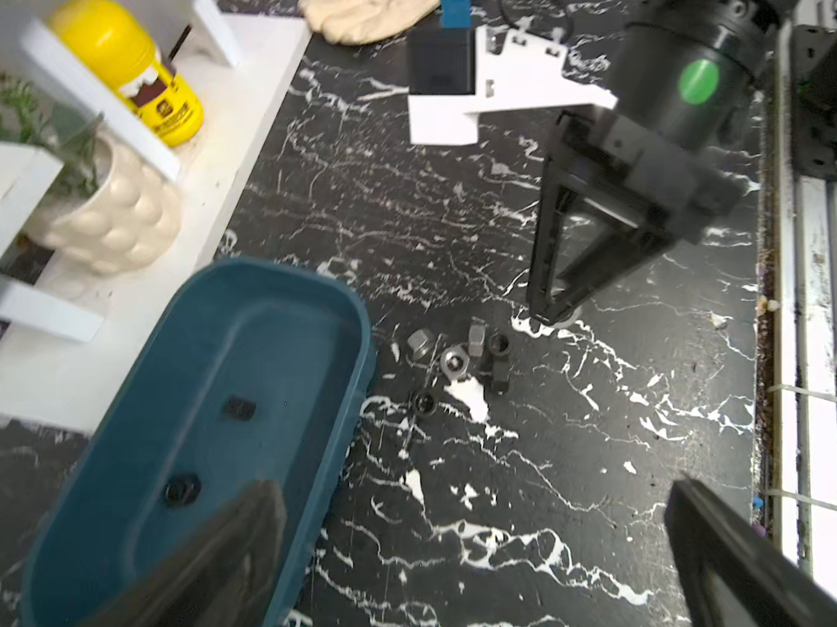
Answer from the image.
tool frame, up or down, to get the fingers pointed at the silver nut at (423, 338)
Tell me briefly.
Shift down.
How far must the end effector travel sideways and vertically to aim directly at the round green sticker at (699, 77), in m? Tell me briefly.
You'd go 0.092 m right and 0.077 m up.
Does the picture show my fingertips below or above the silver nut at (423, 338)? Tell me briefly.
The fingertips appear below the silver nut at (423, 338) in the picture.
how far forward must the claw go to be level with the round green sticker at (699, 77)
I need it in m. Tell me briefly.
About 0.123 m, forward only.
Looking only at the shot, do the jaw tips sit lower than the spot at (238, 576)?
No.
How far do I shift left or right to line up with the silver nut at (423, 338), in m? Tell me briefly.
Close to 0.045 m left.
